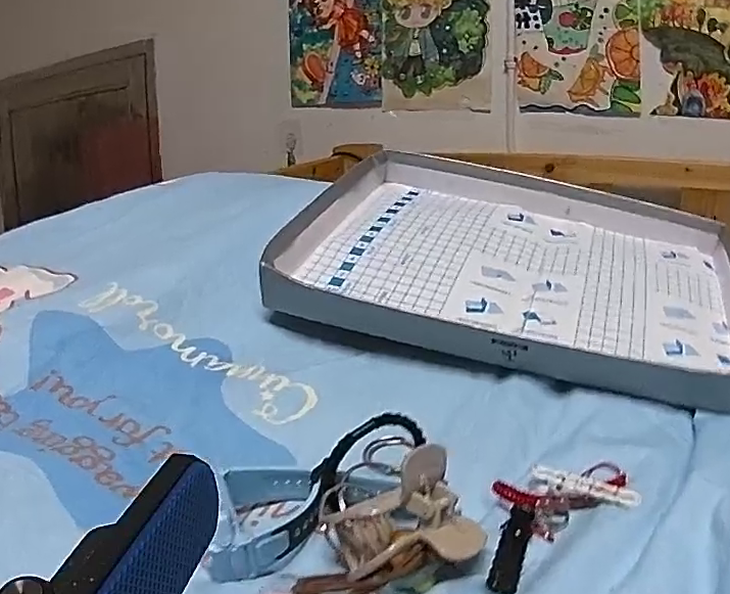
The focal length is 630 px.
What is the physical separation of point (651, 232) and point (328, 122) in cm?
105.5

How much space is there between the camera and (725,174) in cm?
107.5

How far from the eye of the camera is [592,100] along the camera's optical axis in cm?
118.8

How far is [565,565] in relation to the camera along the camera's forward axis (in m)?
0.24

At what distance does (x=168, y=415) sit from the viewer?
36.0cm

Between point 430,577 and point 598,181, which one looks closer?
point 430,577

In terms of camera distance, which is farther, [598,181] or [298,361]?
[598,181]

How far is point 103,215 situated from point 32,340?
256 mm

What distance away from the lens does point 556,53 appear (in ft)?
3.90

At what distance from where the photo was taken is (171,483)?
0.325 feet

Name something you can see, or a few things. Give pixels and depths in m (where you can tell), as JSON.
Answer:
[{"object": "grey shallow tray", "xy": [473, 343], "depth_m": 0.391}, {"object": "wooden bed rail", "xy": [677, 189], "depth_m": 1.117}, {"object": "red-and-white bracelet", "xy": [575, 491]}, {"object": "light-blue watch", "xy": [258, 527], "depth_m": 0.285}, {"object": "black key fob", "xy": [508, 552], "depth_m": 0.251}]

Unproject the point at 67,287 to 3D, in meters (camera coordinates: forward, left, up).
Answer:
(0.451, 0.233, 0.006)

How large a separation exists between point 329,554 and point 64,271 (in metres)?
0.34

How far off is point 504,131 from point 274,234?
2.947 feet

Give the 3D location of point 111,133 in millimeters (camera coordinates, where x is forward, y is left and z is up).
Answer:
(1793, 798, 489)

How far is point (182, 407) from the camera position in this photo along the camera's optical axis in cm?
36.7

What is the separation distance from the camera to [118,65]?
67.20 inches

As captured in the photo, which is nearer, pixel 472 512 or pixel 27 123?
pixel 472 512
